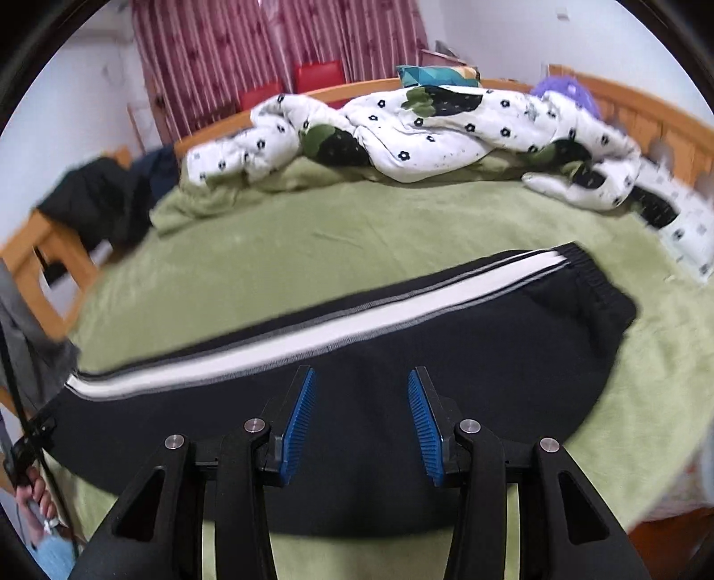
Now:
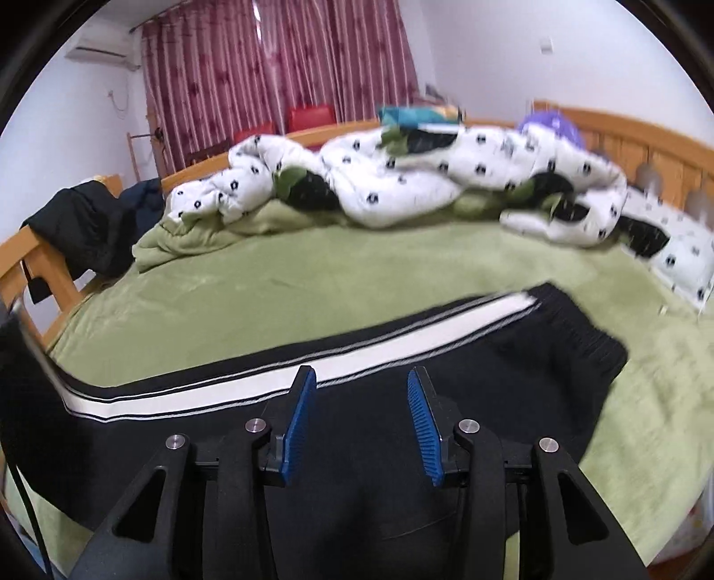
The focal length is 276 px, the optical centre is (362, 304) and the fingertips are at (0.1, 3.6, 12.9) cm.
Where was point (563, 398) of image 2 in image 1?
[586, 341]
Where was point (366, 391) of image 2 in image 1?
[412, 339]
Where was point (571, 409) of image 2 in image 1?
[593, 350]
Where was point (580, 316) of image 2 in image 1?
[600, 274]
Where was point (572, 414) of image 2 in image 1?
[594, 354]
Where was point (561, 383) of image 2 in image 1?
[585, 329]
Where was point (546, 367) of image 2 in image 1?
[574, 314]
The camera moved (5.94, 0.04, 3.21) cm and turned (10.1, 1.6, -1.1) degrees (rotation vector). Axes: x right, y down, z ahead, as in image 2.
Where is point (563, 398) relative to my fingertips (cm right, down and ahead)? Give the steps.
Match in image 1: (586, 341)
Lens distortion: too large to triangulate
Depth by eye ≈ 19.0 cm
Right of the camera ≈ 18.3 cm
Down from the camera ≈ 8.6 cm
From the fingertips = (right, down, depth) - fingertips = (18.3, 8.6, 19.0) - (0.1, 3.6, 12.9) = (18.2, 5.0, 6.1) cm
If I closed now, would that point be between the fingertips? no
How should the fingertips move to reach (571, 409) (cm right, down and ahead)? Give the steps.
Match in image 1: (593, 350)
Lens distortion: too large to triangulate
Depth by eye ≈ 17.6 cm
Right of the camera ≈ 18.4 cm
Down from the camera ≈ 9.3 cm
From the fingertips = (right, down, depth) - fingertips = (18.4, 9.3, 17.6) - (0.1, 3.6, 12.9) = (18.3, 5.7, 4.7) cm
If I closed now, would that point be between the fingertips? no
